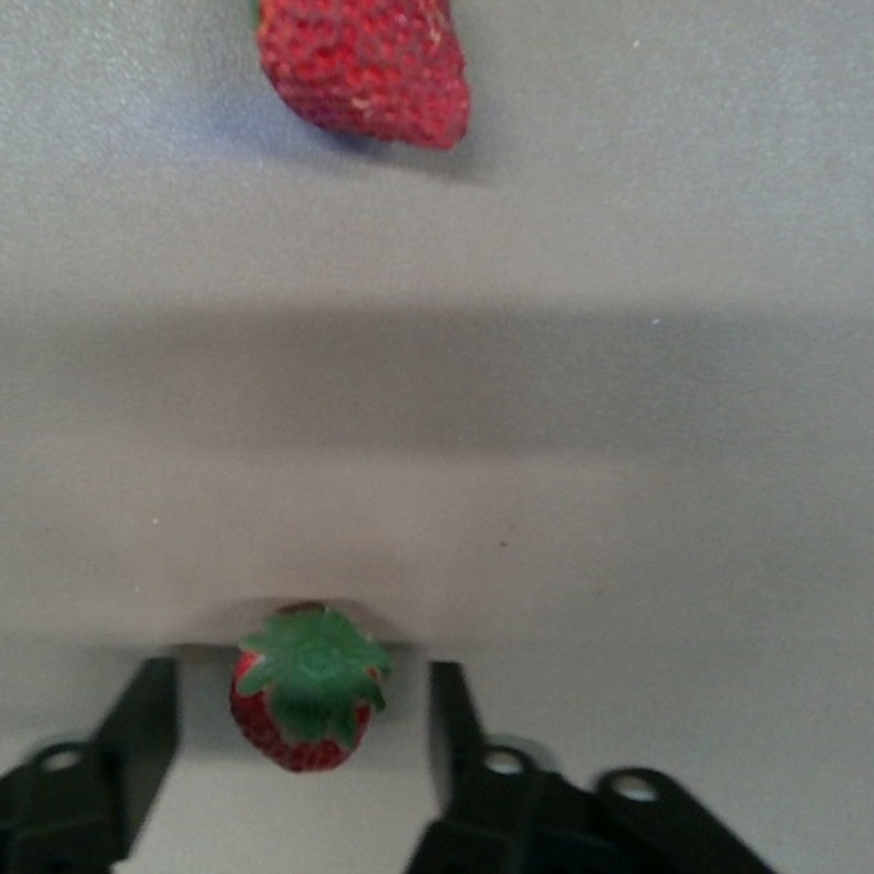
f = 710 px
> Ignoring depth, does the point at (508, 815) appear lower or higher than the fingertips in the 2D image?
lower
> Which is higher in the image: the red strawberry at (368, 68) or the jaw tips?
the red strawberry at (368, 68)
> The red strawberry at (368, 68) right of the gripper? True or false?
true
